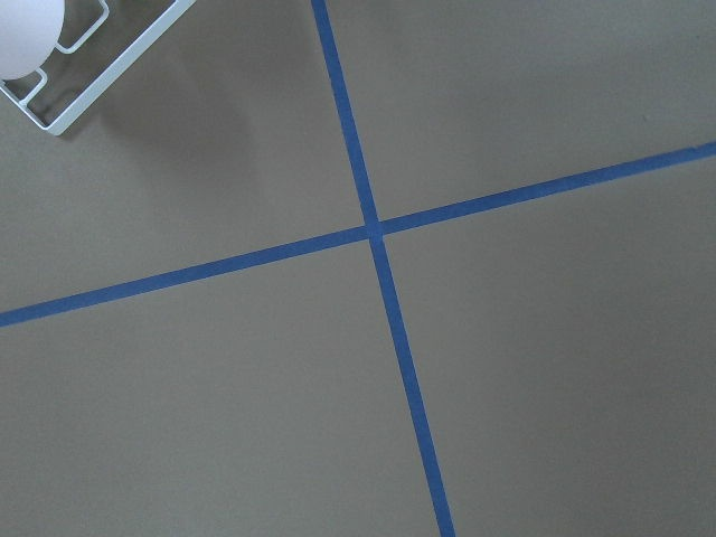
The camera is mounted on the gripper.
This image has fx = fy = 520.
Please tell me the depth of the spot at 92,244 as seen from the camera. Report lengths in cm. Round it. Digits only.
36

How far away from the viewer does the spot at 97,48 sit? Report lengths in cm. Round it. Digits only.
36

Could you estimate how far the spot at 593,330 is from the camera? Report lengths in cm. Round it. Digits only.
36

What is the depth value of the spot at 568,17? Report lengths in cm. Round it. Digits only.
37

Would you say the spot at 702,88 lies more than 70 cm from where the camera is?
Nope.

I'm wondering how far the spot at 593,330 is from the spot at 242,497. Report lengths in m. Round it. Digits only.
0.27

